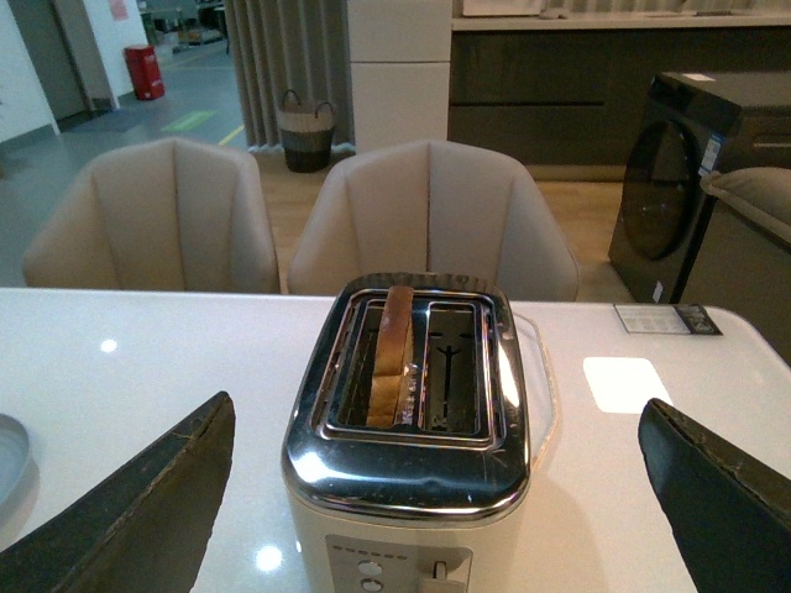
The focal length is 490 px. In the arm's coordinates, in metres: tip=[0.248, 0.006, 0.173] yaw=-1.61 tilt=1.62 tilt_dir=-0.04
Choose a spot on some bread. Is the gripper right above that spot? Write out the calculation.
Bread: pixel (393, 352)
Going straight down, the gripper lands: below the picture
Offset right in the picture ≈ -0.013 m
Offset up in the picture ≈ 0.200 m
Picture right, in the arm's axes = (cos(yaw), sin(yaw)) = (cos(-1.61), sin(-1.61)) = (-0.039, -0.999)
Picture up, in the arm's axes = (-sin(yaw), cos(yaw)) = (0.999, -0.039)
Move = offset right × picture right + offset up × picture up = -0.013 × (-0.039, -0.999) + 0.200 × (0.999, -0.039) = (0.200, 0.005) m
New position = tip + move = (0.248, 0.006) + (0.200, 0.005) = (0.448, 0.011) m
Distance to move = √(0.200² + 0.005²) = 0.200 m
Lined up (within 0.02 m)? 0.200 ≥ 0.02, so no
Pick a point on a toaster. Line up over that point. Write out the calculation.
Toaster: pixel (414, 457)
Going straight down, the gripper lands: below the picture
Offset right in the picture ≈ 0.000 m
Offset up in the picture ≈ 0.137 m
Picture right, in the arm's axes = (cos(yaw), sin(yaw)) = (cos(-1.61), sin(-1.61)) = (-0.039, -0.999)
Picture up, in the arm's axes = (-sin(yaw), cos(yaw)) = (0.999, -0.039)
Move = offset right × picture right + offset up × picture up = 0.000 × (-0.039, -0.999) + 0.137 × (0.999, -0.039) = (0.137, -0.005) m
New position = tip + move = (0.248, 0.006) + (0.137, -0.005) = (0.385, 0.001) m
Distance to move = √(0.137² + (-0.005)²) = 0.137 m
Already lined up (within 0.02 m)? 0.137 ≥ 0.02, so no
